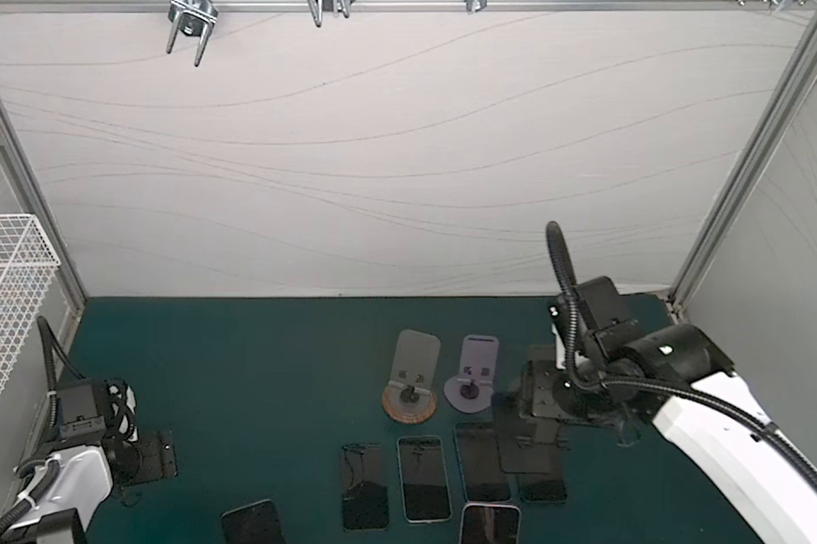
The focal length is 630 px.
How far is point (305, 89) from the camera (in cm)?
94.9
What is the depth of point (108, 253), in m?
1.19
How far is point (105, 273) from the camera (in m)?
1.23
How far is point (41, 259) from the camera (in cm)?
79.0
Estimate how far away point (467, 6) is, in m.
0.81
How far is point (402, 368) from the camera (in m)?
1.02
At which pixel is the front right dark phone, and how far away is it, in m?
(363, 486), 0.979 m
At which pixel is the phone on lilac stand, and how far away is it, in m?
(485, 474), 0.997 m
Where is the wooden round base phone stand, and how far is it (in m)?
(409, 396), 1.074 m
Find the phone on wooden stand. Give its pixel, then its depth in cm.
(427, 492), 96.8 cm
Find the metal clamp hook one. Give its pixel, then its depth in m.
(193, 13), 0.818 m
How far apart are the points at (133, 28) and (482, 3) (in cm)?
47.7
